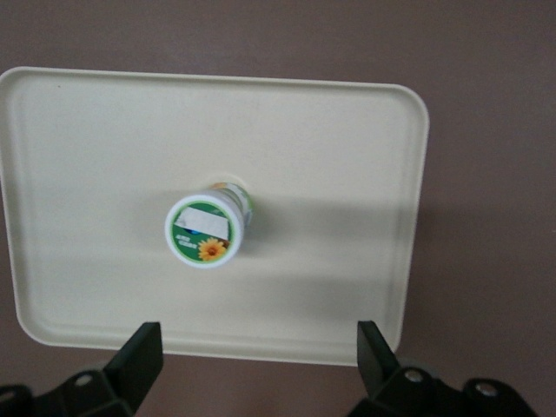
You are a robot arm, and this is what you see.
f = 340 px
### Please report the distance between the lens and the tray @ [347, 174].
30.7cm

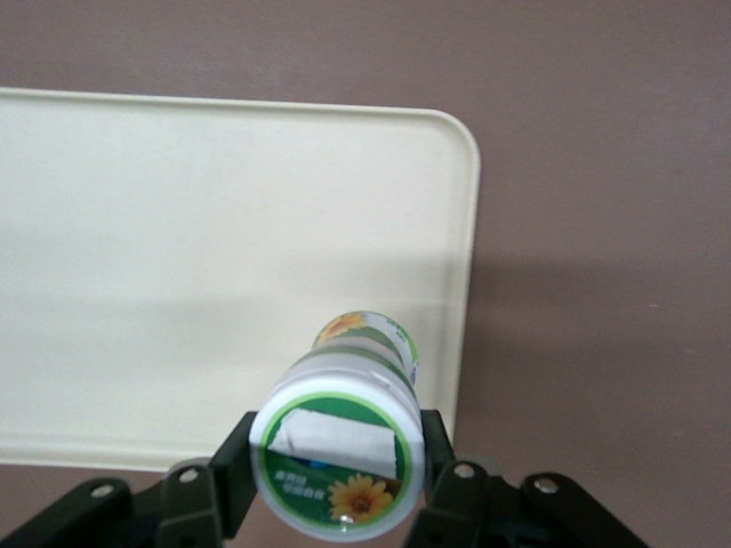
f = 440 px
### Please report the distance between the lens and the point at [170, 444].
33.7cm

